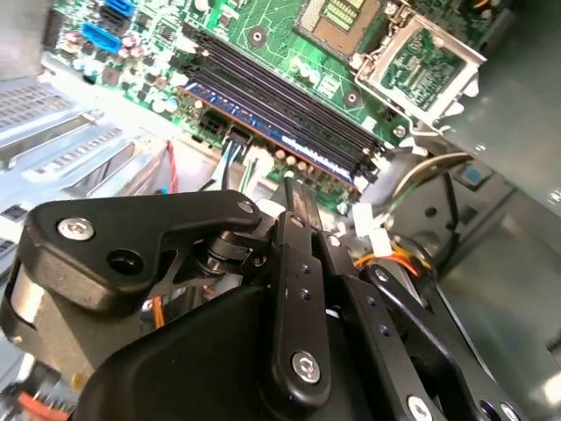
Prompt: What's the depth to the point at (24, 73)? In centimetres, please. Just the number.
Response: 22.5

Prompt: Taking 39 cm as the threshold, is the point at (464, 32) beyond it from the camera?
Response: No.

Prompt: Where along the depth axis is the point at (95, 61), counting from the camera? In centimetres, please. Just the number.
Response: 23.2

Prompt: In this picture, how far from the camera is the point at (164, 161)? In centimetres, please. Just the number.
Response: 28.0

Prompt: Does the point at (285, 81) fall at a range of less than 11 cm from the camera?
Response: No.

